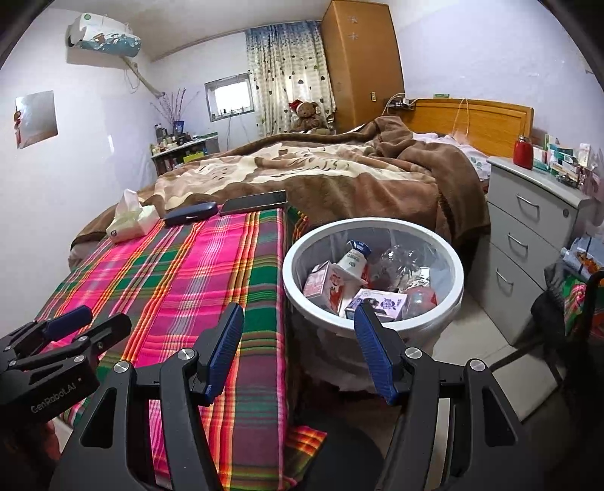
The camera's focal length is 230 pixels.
**Question:** quick check: the plaid cloth near (x=211, y=264) or the spot at pixel (x=105, y=195) closer to cam? Reply in plain English.
**Answer:** It looks like the plaid cloth near (x=211, y=264) is nearer.

**Question:** Say how far the pale carton near (x=381, y=302) is from the pink carton near (x=328, y=287). No need to be exact. Reply in plain English.
**Answer:** About 8 cm, straight-line.

**Question:** How far is the blue cap near (x=359, y=247) from me, looking through this camera? No need to be exact. Reply in plain English.
**Answer:** It's roughly 35 cm from the lens.

